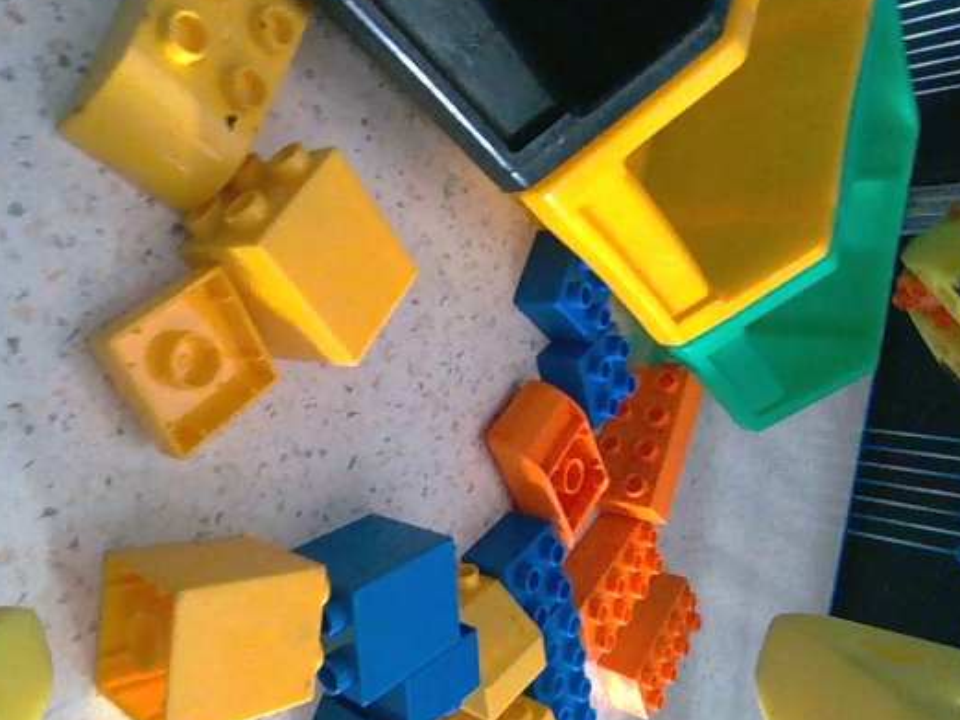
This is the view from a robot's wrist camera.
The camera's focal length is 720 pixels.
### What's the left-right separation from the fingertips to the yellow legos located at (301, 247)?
left by 2.2 cm

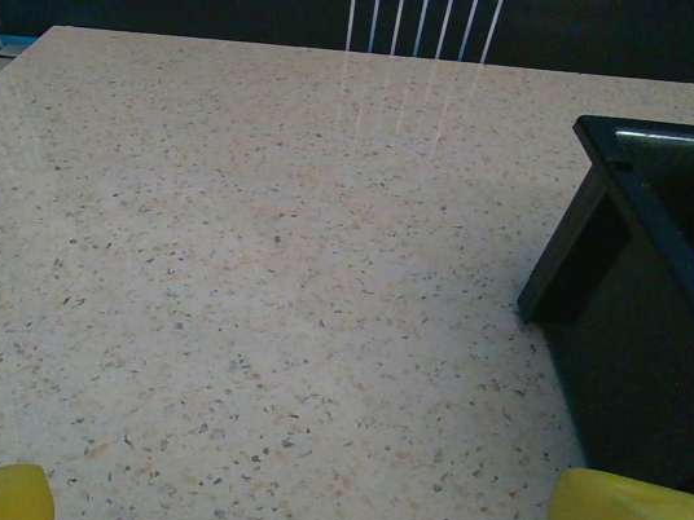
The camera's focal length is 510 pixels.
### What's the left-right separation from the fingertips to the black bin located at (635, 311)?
right by 10.4 cm

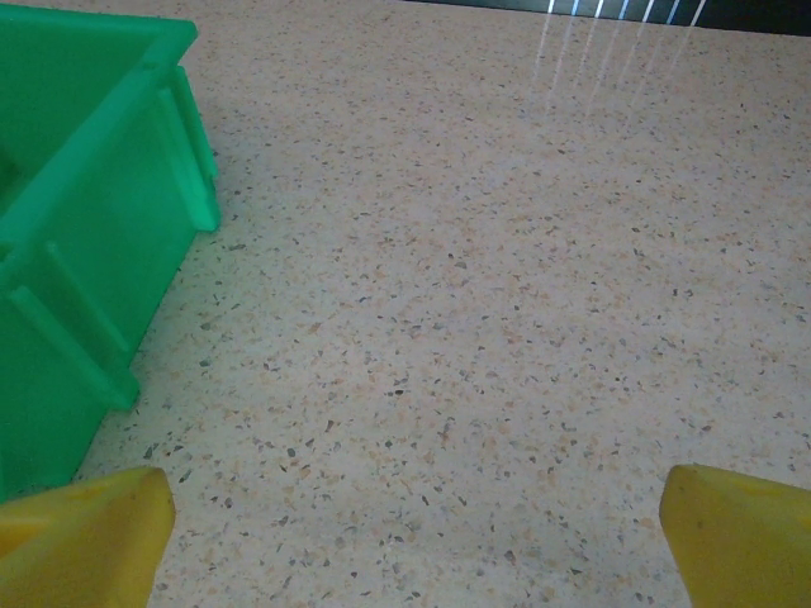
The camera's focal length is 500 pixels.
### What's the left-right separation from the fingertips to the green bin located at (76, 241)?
left by 9.6 cm

